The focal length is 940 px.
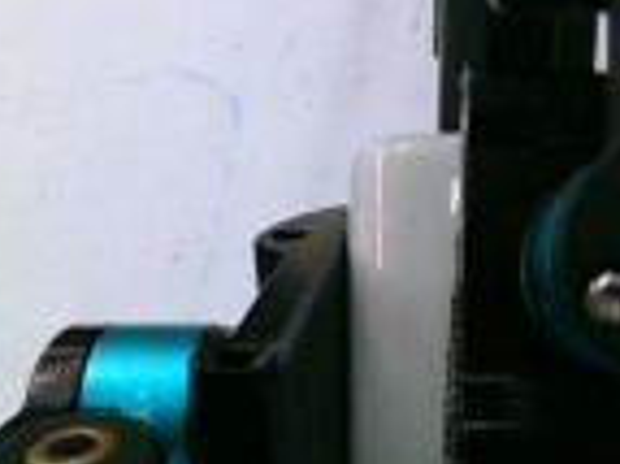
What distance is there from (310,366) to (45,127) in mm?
329

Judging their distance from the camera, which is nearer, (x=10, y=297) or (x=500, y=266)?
(x=500, y=266)

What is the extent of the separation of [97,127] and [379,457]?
30.6 cm

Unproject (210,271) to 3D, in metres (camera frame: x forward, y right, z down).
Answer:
(0.322, -0.031, 0.013)

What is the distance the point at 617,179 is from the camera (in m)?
0.071

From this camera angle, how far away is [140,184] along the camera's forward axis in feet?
1.161

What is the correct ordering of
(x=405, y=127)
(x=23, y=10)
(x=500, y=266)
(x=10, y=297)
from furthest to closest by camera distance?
(x=23, y=10) > (x=10, y=297) > (x=405, y=127) > (x=500, y=266)

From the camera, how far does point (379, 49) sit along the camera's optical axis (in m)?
0.330

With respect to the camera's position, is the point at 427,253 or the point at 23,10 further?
the point at 23,10

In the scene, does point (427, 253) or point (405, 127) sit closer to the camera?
point (427, 253)

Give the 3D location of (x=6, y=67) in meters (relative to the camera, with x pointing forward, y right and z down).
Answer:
(0.419, -0.120, -0.067)

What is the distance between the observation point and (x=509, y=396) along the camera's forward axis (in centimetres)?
7.8

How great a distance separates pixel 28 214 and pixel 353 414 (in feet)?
0.991

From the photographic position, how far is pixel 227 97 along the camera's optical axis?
353 mm

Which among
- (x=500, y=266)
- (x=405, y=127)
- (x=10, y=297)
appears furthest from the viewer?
(x=10, y=297)

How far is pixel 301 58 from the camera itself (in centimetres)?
34.5

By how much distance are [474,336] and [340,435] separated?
0.71 inches

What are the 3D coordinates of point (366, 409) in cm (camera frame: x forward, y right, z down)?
(9.0, 0.6, 1.7)

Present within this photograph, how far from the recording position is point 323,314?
86 millimetres

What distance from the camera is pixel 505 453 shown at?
0.077 m

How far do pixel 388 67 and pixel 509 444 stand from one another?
0.850 feet

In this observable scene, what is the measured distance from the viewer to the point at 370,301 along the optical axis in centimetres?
9.1
